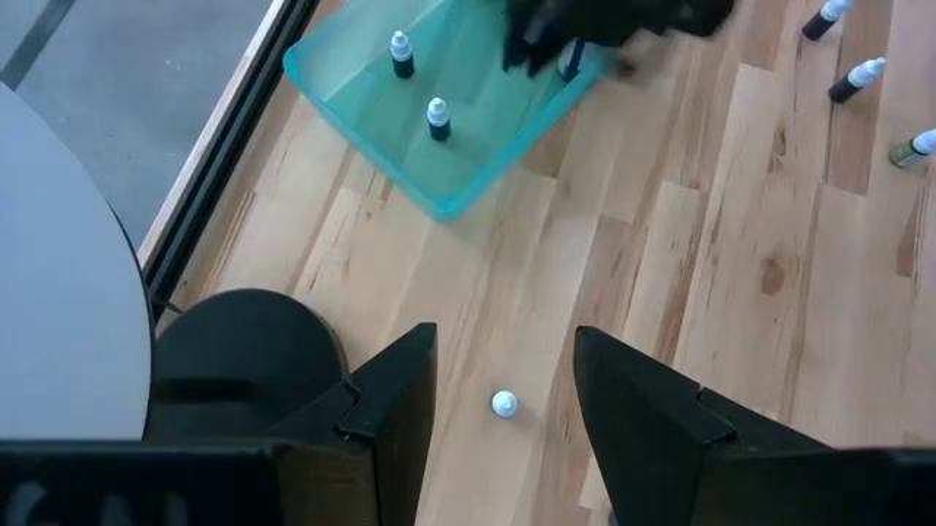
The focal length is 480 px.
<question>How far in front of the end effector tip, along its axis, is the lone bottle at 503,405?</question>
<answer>19 cm</answer>
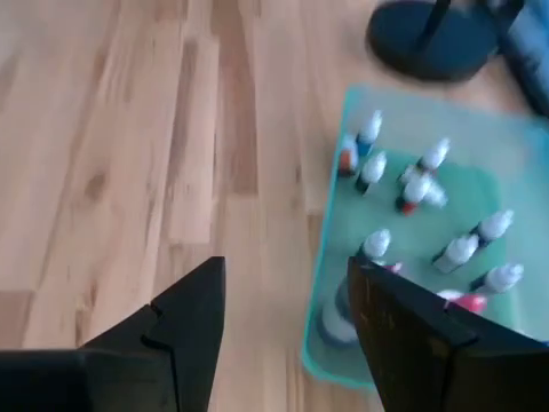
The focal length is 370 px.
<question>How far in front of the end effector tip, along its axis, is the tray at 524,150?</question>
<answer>23 cm</answer>
